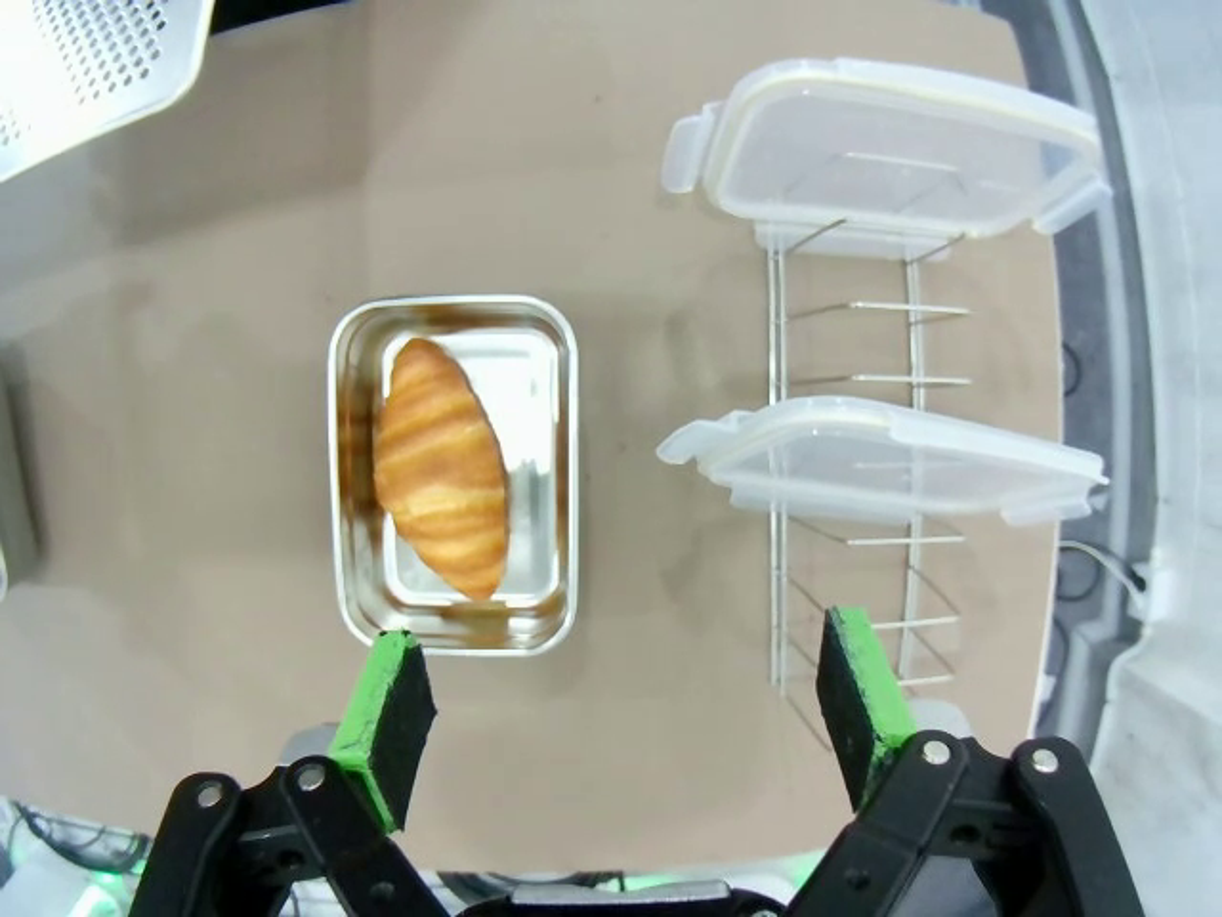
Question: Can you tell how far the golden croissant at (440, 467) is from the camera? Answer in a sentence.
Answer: It's 35 cm away.

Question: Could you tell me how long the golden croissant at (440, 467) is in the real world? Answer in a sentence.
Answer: I'd guess 12 cm.

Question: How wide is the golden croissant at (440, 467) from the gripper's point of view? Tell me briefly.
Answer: About 7 cm.

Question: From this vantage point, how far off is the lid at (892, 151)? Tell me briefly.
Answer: Depth: 28 cm.

